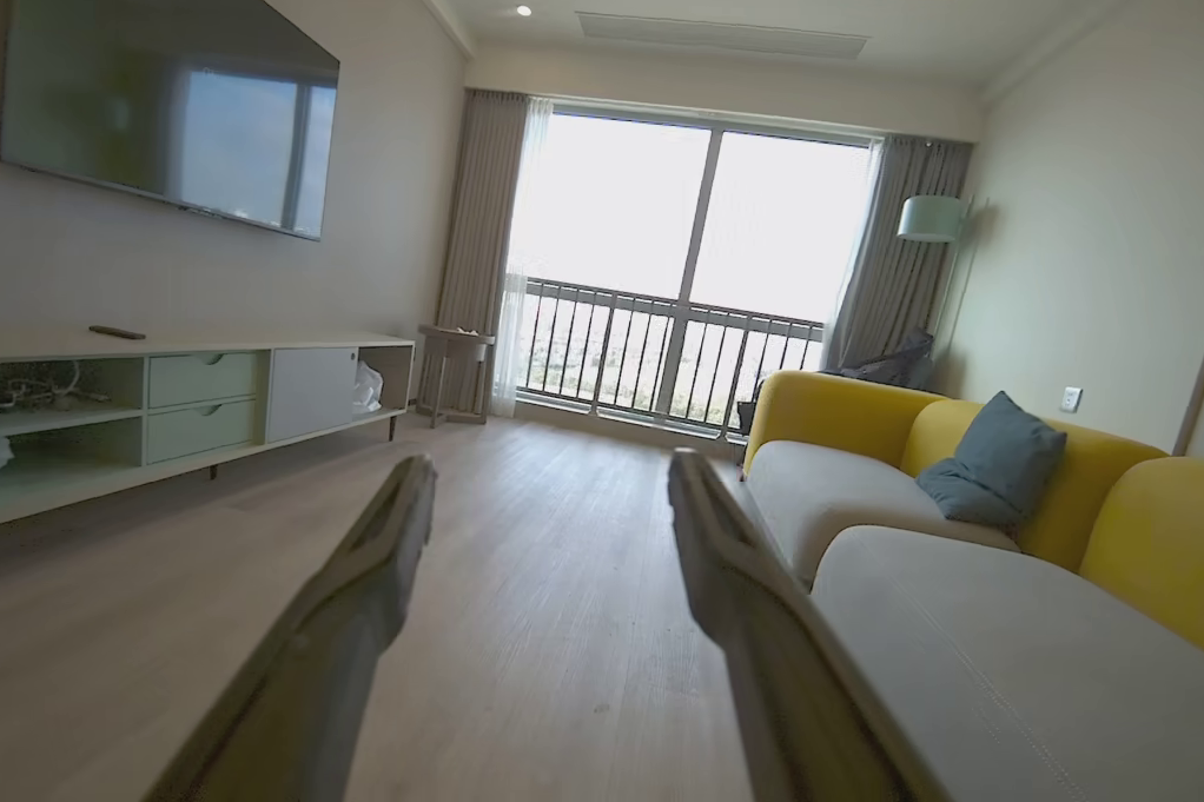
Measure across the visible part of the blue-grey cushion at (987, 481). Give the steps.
Real size ≈ 32.1 cm
Endpoints: (953, 518), (1043, 423)
Apparent size = √((1043 - 953)² + (518 - 423)²) = 131 px
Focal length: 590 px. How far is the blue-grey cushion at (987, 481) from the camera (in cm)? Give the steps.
Distance = focal length × real size / apparent size = 590 × 32.1 / 131 = 144.6 cm
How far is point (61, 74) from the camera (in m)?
1.27
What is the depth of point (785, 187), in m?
3.24
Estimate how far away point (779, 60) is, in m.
3.04
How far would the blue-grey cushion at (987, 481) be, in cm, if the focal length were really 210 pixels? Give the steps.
Distance = focal length × real size / apparent size = 210 × 32.1 / 131 = 51.5 cm
